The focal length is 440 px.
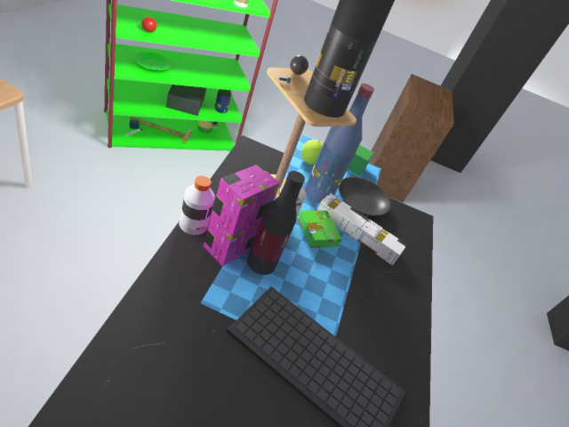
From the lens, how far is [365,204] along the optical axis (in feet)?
3.683

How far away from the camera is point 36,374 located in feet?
4.551

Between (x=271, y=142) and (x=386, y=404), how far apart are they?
213.5 centimetres

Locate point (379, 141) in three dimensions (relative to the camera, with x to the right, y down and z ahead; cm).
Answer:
(59.8, -45.2, 276.7)

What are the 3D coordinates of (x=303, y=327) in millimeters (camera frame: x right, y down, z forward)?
(34, 204, 783)

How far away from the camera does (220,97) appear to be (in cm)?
231.6

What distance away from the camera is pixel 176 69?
85.92 inches

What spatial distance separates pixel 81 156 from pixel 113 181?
9.06 inches

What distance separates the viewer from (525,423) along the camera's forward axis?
178.9 cm

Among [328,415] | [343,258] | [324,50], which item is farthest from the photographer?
[343,258]

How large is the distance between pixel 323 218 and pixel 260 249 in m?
0.228

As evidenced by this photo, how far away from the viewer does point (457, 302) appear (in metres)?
2.176

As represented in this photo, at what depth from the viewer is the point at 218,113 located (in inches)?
93.40

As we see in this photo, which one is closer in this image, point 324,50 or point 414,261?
point 324,50

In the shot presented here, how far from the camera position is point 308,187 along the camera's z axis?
1.070 meters

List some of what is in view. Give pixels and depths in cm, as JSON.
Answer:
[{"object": "cube", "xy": [360, 160], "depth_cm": 118.7}, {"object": "box", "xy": [319, 229], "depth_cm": 96.8}, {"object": "bottle", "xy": [338, 150], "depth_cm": 97.2}]

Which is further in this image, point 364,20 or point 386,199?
point 386,199

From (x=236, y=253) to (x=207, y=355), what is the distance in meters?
0.213
